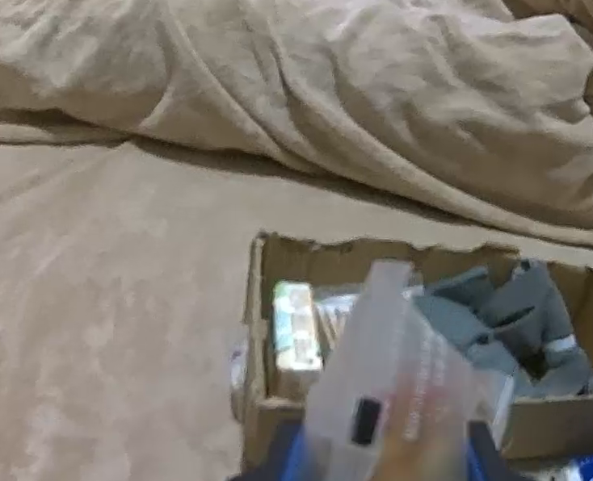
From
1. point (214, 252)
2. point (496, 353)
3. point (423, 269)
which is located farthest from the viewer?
point (214, 252)

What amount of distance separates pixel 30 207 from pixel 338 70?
11.96 inches

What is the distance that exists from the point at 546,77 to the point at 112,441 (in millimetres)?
468

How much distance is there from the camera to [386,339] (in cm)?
10.2

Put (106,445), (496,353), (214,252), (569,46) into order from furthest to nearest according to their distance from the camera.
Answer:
(569,46) > (214,252) > (496,353) > (106,445)

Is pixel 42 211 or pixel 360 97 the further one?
pixel 360 97

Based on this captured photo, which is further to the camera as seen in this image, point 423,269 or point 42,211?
point 42,211

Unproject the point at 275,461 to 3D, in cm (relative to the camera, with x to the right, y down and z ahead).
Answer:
(-0.6, 4.6, 9.7)

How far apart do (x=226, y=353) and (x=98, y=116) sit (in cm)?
31.9

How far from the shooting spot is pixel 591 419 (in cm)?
22.5

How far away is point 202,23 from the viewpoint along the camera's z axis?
0.451 meters

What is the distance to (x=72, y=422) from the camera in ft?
0.803

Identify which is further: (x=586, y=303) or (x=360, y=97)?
(x=360, y=97)

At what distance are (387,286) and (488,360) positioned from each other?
0.193m

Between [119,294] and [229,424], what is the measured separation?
0.420 ft

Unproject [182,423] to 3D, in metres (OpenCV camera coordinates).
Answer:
(-0.066, 0.098, 0.257)

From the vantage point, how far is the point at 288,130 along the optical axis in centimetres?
46.2

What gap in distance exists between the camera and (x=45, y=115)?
49.7 centimetres

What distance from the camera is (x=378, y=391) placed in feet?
0.324

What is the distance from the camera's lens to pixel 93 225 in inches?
15.32

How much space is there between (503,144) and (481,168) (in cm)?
3.3

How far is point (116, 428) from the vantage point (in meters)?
0.248

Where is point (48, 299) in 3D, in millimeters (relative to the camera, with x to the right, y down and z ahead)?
(-176, 35, 316)
